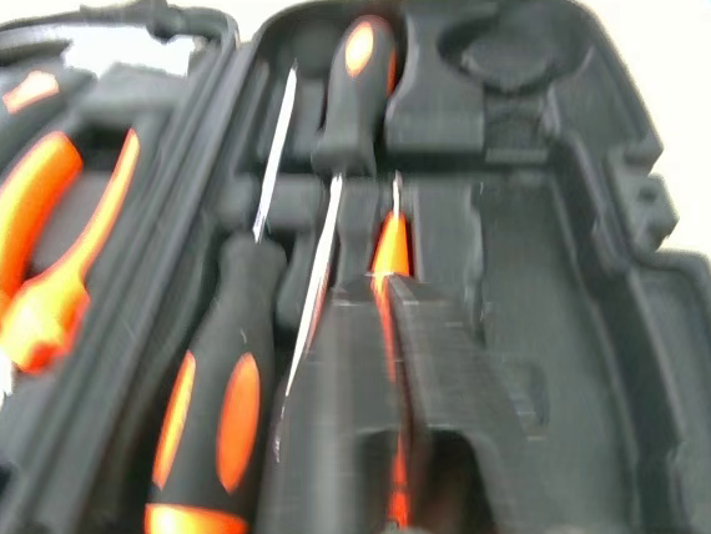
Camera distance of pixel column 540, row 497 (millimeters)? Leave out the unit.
64
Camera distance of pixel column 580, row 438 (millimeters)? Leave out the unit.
123
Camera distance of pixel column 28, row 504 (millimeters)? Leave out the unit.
101
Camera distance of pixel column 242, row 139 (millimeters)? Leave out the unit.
171
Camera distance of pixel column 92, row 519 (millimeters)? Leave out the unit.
102
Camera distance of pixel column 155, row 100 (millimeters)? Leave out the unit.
191
